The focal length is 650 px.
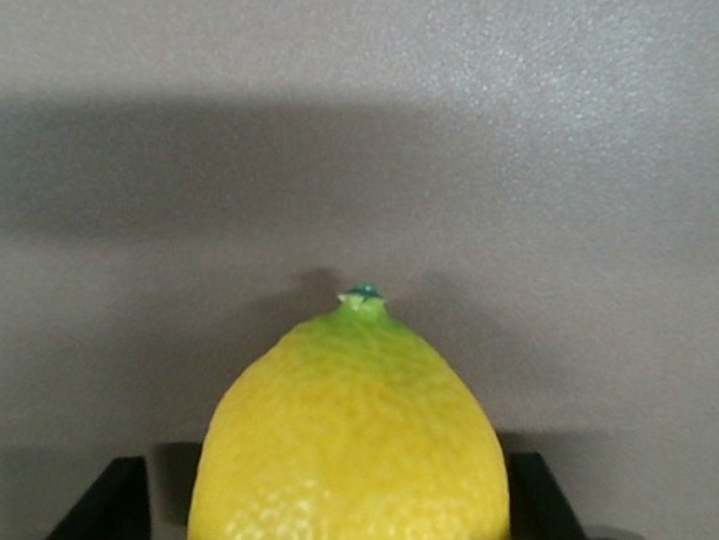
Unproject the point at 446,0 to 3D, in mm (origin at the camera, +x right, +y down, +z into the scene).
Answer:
(18, -56, 131)

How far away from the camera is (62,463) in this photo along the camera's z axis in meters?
0.157

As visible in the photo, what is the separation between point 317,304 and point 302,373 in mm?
34

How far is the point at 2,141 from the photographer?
0.455 feet

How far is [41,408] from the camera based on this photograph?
15.4 cm

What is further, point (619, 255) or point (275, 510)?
point (619, 255)

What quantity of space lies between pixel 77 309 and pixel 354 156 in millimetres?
71

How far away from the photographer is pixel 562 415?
0.503 ft

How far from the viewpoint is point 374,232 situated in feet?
0.469

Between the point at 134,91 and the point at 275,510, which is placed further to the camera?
the point at 134,91

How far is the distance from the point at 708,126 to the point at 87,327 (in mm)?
145

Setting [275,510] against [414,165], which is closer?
[275,510]

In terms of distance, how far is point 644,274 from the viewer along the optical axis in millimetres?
145

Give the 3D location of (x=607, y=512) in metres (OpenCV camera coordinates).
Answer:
(0.060, 0.059, 0.160)

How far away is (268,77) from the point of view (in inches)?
5.31

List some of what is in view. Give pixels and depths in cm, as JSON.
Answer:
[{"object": "lemon", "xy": [347, 472], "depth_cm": 10.2}]

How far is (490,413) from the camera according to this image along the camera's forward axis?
153 millimetres
